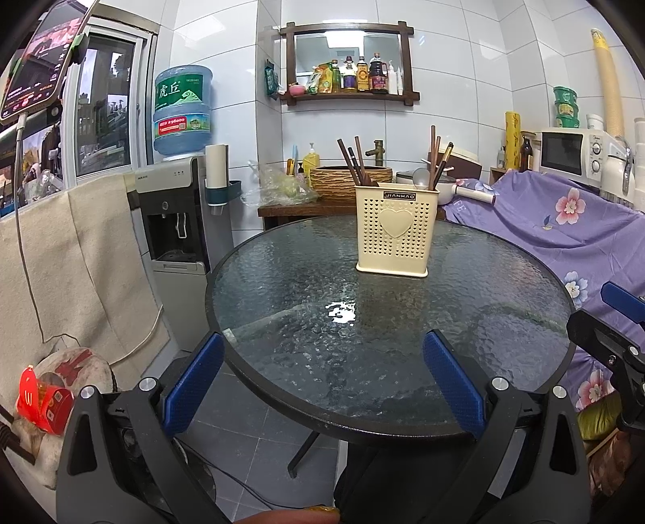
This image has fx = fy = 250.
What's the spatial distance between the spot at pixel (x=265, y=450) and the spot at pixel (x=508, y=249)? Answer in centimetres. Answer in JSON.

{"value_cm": 103.2}

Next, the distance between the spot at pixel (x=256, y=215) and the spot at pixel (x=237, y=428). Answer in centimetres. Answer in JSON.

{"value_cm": 93.3}

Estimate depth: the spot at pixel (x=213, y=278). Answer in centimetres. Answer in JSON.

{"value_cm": 44.4}

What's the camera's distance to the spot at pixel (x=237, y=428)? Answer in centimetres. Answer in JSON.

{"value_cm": 77.5}

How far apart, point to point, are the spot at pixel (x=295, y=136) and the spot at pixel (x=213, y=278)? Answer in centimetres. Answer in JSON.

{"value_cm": 114.2}

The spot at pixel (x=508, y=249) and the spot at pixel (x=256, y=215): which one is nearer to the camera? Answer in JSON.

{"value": "spot at pixel (x=508, y=249)"}

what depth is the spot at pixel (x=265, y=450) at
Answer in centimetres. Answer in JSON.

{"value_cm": 69.6}

